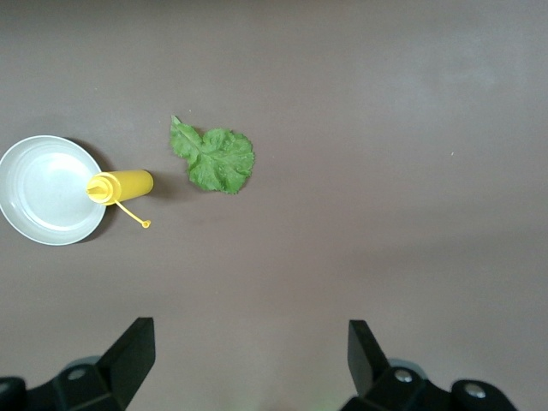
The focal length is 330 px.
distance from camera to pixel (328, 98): 58.7 cm
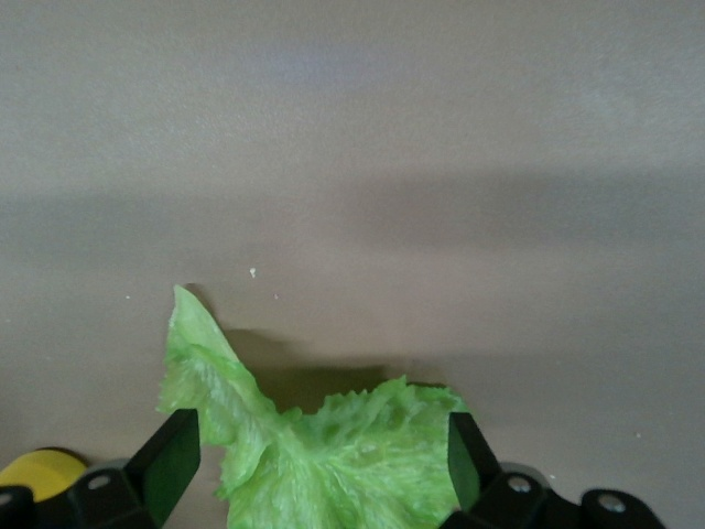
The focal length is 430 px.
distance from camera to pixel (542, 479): 10.7 cm
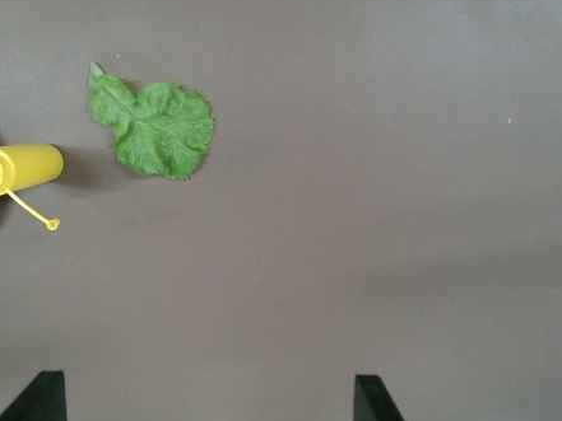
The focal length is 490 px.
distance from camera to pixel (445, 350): 67.1 cm
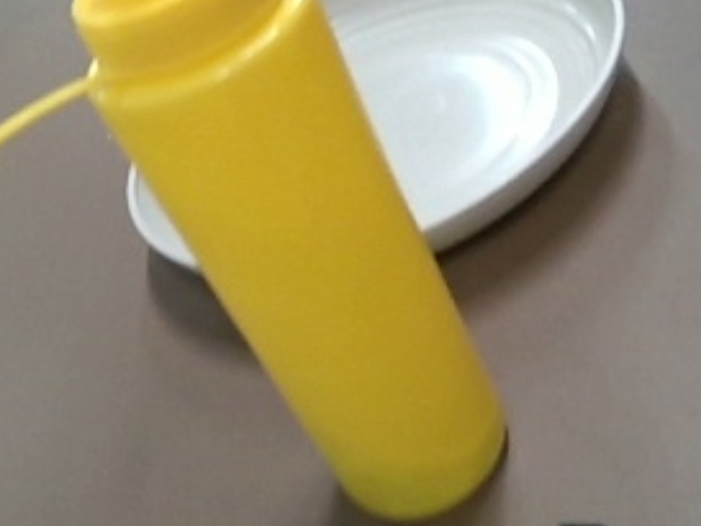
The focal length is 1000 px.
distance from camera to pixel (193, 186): 18.4 cm
